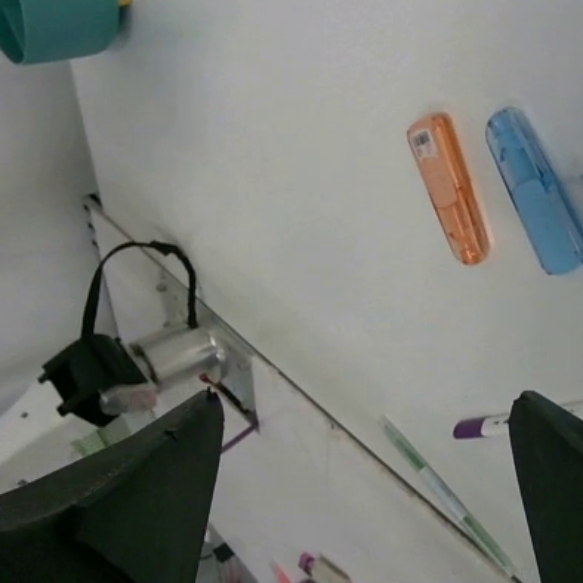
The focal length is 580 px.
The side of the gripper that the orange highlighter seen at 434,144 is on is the right.
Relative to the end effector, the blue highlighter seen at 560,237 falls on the right.
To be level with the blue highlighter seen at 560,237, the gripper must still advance 129 millimetres.
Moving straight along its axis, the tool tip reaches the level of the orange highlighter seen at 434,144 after 194 millimetres.
